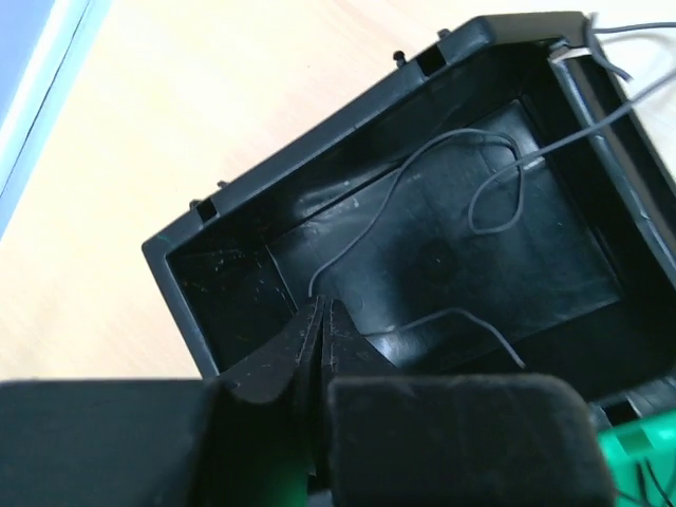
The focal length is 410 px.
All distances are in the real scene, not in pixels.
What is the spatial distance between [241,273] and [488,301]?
0.383 feet

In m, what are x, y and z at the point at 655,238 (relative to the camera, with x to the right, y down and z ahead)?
(0.104, -0.007, 0.135)

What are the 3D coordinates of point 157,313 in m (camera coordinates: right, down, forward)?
(-0.114, 0.033, 0.257)

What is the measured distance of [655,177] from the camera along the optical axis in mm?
140

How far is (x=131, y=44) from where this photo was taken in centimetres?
24.3

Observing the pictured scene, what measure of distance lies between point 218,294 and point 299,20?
145 millimetres

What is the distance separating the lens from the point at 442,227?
19.7 cm

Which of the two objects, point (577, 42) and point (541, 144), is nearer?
point (577, 42)

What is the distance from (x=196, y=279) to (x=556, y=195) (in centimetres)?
15.7

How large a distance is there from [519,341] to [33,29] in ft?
1.12

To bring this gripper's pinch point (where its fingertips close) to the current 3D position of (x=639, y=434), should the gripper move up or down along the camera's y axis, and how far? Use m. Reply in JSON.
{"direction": "down", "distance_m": 0.032}

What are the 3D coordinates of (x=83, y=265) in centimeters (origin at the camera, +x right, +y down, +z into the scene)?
(-17.0, 0.4, 27.2)

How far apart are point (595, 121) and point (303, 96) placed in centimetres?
13.5

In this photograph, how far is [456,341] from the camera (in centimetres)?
19.9

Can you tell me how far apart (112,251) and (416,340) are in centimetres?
19.8

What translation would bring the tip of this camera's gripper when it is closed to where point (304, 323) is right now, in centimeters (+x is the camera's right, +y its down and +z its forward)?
(-0.4, 0.1, -3.7)

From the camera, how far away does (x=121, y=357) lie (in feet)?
0.88

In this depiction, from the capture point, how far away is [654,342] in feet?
0.43

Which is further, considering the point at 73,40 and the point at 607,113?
the point at 73,40

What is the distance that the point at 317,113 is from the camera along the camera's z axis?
8.37 inches

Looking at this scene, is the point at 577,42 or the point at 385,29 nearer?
the point at 577,42

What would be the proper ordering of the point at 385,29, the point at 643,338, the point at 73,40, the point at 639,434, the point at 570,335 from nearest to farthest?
1. the point at 639,434
2. the point at 643,338
3. the point at 570,335
4. the point at 385,29
5. the point at 73,40

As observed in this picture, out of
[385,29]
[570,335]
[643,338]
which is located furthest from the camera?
[385,29]

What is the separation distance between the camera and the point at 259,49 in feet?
0.72

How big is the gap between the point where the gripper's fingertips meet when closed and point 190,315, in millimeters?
51

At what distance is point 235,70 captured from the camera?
224mm

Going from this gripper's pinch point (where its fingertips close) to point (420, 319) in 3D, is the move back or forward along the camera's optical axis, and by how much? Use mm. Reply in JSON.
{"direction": "forward", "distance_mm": 54}
